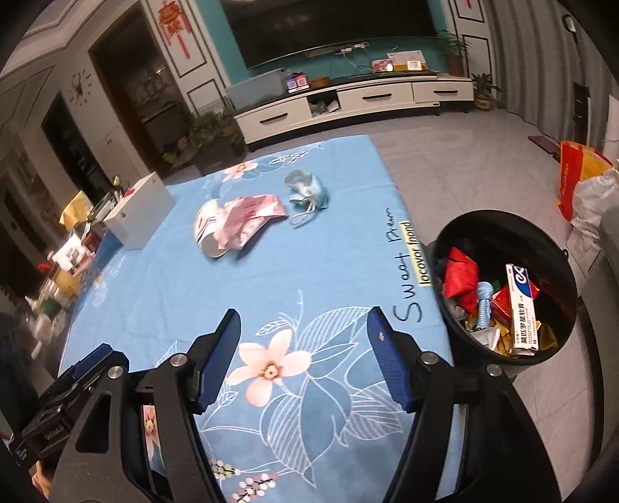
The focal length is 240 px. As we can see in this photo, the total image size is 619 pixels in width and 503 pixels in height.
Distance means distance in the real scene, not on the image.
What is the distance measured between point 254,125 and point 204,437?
6.518 feet

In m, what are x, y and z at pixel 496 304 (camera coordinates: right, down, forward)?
(0.264, 0.074, 0.247)

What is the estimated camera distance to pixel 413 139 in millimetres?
1335

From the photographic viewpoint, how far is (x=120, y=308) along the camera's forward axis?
37.4cm

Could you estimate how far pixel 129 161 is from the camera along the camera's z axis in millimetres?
2195

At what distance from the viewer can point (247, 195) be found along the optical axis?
0.494 meters

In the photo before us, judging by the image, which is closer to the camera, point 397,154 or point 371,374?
point 371,374

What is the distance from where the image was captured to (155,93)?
2.891m

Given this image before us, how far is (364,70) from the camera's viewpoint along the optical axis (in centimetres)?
154.8

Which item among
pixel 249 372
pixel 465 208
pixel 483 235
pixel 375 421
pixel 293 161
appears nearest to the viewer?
pixel 375 421

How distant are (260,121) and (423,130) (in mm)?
1248

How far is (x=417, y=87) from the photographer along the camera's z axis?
1387 mm

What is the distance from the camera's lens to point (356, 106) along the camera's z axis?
1.579m

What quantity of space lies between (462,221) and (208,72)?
2.319 metres

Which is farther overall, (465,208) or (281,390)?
(465,208)

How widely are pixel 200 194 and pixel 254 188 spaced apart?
0.642 feet

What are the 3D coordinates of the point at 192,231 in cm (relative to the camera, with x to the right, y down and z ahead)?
(-24.2, -4.3, 46.8)

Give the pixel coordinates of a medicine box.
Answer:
(522, 310)
